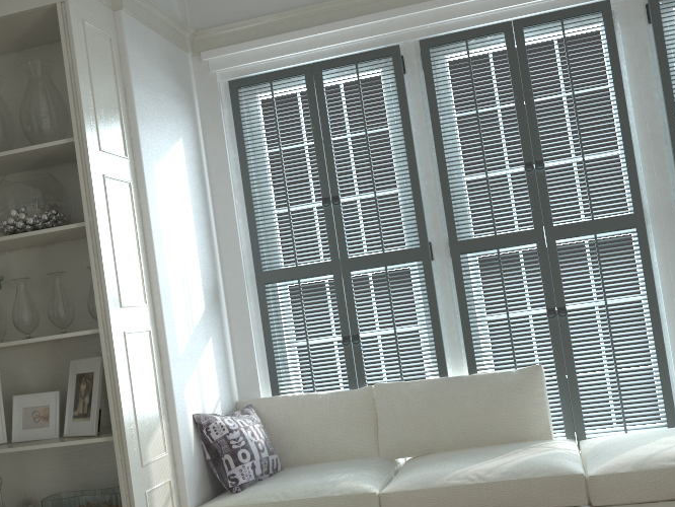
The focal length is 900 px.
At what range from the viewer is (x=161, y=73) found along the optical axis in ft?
13.4

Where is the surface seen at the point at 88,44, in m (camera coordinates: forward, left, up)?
(3.48, 0.97, 0.81)

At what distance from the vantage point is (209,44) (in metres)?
4.51

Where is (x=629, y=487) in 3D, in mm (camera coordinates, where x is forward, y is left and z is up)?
(3259, -1053, -843)

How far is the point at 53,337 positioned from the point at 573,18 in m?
2.65

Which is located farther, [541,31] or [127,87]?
[541,31]

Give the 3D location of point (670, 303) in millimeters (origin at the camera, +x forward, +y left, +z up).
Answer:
(4045, -1478, -224)

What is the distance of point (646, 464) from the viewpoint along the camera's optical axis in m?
3.29

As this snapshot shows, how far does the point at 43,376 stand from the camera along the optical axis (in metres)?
3.76

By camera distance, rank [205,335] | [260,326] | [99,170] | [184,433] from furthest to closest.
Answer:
[260,326] > [205,335] > [184,433] > [99,170]

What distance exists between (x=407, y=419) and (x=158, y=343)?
119 cm

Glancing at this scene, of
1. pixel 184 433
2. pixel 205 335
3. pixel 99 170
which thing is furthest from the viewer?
pixel 205 335

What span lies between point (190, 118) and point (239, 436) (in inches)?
61.3

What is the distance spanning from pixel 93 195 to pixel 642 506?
231cm

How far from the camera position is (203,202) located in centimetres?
435

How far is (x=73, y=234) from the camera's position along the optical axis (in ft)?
11.8

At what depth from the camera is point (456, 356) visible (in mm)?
4237

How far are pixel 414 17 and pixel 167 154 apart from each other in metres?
1.34

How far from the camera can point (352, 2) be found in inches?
171

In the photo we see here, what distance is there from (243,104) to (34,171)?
1.23m

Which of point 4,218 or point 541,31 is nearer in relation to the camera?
point 4,218

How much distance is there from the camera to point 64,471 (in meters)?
3.73
